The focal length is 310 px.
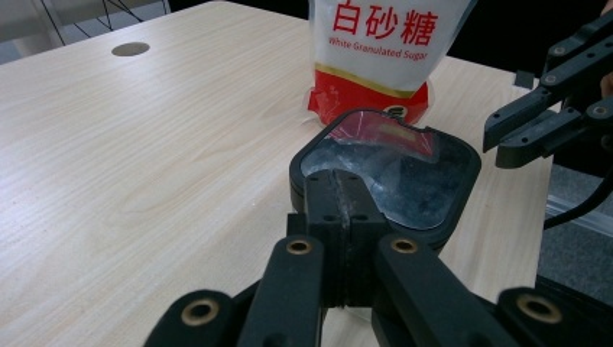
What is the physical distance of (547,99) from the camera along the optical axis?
190 mm

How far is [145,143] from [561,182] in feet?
4.802

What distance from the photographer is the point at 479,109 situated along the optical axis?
347 mm

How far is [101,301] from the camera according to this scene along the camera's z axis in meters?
0.179

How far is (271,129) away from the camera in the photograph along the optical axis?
0.306 m

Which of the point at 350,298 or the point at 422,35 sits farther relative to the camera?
the point at 422,35

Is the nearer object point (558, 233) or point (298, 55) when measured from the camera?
point (298, 55)

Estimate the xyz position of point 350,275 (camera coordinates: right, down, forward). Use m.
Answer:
(0.011, 0.026, 0.081)

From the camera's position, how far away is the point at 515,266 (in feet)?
0.676

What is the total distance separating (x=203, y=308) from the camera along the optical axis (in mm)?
59

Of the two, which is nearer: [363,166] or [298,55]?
[363,166]

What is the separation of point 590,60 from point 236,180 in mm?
243

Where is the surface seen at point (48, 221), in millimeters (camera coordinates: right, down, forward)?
(-180, 34, 217)

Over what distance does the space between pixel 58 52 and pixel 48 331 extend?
397mm

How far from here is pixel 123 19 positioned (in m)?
1.461

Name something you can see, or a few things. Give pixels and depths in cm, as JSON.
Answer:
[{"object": "lid", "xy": [404, 180], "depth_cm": 12.4}]

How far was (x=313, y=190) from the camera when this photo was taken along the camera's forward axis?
10.0 cm

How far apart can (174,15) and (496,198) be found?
0.555 metres
